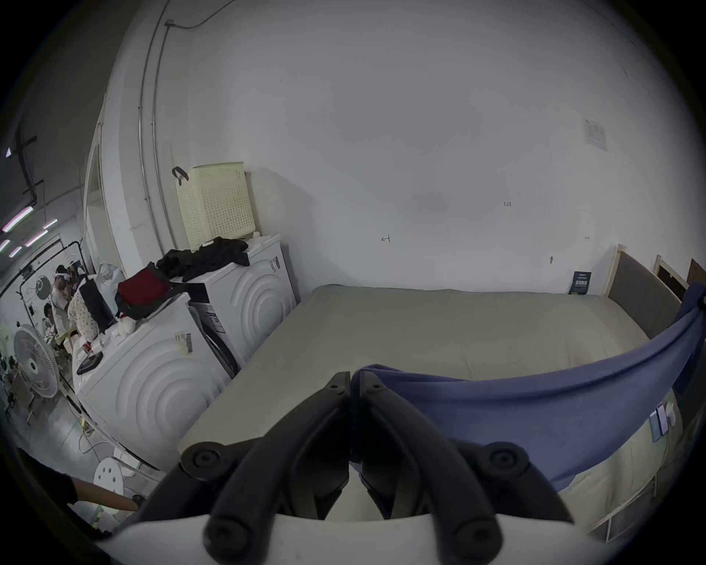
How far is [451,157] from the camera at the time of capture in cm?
80.5

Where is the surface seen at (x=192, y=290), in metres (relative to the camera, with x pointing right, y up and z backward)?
(-0.671, -0.031, -0.705)

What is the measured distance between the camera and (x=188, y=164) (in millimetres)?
1202

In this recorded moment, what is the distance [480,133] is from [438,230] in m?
0.552

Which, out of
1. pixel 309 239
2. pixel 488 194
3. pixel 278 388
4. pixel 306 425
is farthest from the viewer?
pixel 309 239

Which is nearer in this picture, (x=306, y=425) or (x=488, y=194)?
(x=306, y=425)

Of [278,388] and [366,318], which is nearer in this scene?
[278,388]

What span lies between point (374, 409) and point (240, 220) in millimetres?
1278

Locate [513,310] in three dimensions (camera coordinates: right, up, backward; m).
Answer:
(0.769, -0.129, -0.805)

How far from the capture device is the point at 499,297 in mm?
911

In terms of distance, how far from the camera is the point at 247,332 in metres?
0.899

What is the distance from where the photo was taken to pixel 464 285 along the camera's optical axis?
108.0 cm

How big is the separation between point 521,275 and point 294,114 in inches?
61.72

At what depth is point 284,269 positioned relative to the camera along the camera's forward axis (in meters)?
1.218

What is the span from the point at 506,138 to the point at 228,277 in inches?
56.66

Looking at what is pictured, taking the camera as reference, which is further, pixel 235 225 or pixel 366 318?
pixel 235 225

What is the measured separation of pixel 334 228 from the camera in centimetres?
116.1

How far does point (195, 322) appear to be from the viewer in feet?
2.136

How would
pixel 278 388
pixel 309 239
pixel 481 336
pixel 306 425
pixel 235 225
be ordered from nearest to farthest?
pixel 306 425
pixel 278 388
pixel 481 336
pixel 235 225
pixel 309 239

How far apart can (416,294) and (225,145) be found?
158.1 cm

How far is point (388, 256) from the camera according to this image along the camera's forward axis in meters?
1.141

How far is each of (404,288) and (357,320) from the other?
424 millimetres

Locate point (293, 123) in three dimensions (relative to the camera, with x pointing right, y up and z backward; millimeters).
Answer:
(-333, 893, -913)
